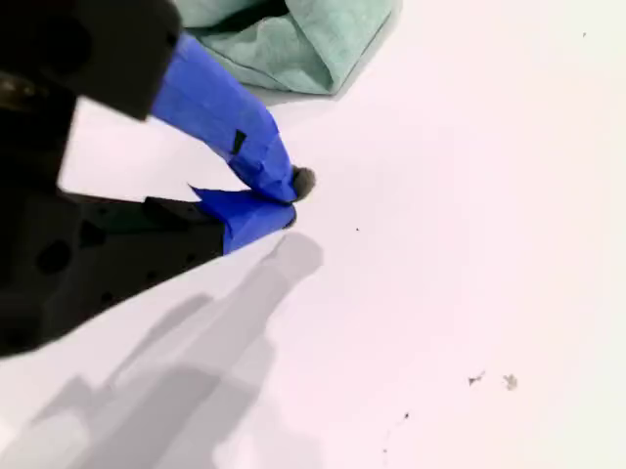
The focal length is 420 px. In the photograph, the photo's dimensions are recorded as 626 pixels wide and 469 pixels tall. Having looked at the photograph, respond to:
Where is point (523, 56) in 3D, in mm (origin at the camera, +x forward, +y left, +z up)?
(219, -96, 96)

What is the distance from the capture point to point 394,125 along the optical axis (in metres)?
0.208

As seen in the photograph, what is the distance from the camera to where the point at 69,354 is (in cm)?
16.1

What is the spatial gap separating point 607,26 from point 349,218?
6.77 inches

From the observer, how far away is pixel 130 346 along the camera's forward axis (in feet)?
0.511

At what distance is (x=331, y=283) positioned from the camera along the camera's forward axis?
0.496ft

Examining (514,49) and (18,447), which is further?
(514,49)

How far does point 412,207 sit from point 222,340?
0.290ft

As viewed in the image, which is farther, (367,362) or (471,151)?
(471,151)

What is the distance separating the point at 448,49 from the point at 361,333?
194 mm

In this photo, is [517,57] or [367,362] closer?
[367,362]

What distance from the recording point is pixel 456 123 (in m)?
0.195

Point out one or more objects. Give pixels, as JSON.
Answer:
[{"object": "bare white table", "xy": [469, 195]}, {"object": "t-shirt", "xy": [294, 44]}]

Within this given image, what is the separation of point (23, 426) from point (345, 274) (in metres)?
0.120

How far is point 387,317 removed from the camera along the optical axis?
0.444 ft

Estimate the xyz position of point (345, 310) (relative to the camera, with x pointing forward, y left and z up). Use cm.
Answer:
(14.2, -0.4, -3.1)

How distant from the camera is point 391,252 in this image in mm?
153

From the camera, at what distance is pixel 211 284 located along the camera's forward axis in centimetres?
16.6
